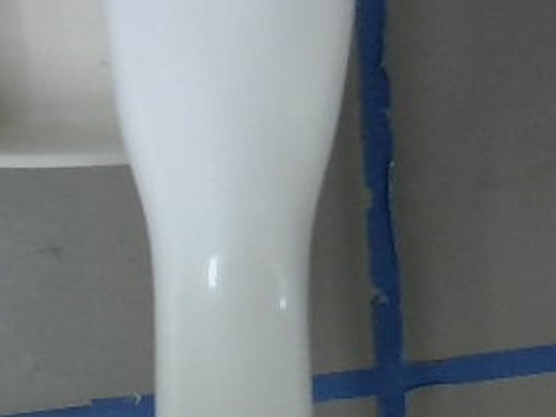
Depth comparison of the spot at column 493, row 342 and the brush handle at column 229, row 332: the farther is the spot at column 493, row 342.
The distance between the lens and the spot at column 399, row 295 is 323mm.
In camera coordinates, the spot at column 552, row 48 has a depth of 322mm.
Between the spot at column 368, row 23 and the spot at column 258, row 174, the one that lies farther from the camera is the spot at column 368, row 23.
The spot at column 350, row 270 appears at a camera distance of 319mm.
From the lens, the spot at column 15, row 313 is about 302mm away.
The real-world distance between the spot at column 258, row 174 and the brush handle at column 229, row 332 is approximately 22mm.
